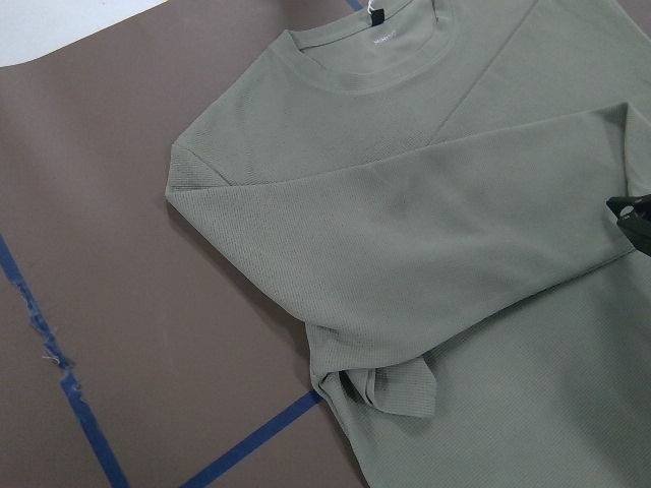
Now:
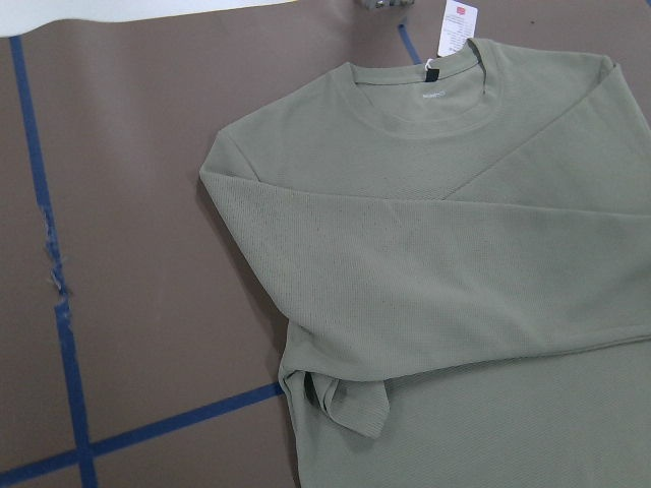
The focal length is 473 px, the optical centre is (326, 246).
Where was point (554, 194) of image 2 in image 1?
[540, 105]
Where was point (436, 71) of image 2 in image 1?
[381, 11]
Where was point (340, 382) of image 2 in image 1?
[377, 371]
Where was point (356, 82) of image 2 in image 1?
[300, 49]
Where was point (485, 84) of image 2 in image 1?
[436, 10]
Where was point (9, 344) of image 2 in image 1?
[26, 435]
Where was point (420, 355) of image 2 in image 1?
[451, 316]
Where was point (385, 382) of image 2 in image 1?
[423, 356]
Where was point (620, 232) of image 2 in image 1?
[619, 123]
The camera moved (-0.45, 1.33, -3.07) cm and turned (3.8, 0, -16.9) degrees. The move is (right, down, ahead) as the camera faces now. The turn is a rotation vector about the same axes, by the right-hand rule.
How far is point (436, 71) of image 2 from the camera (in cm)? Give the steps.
Match in image 1: (381, 11)
Lens distortion: small
With the camera's turn undone = (381, 11) rotated by (-3.8, 0, 16.9) degrees = (439, 74)
Shift in x = 439 − 436 = 3 px, too small to triangulate
Depth by eye ≈ 52.0 cm
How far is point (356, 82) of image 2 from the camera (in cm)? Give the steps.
Match in image 1: (300, 49)
Lens distortion: small
With the camera's turn undone = (300, 49) rotated by (-3.8, 0, 16.9) degrees = (353, 85)
Shift in x = 353 − 356 = -3 px, too small to triangulate
Depth by eye ≈ 50.3 cm
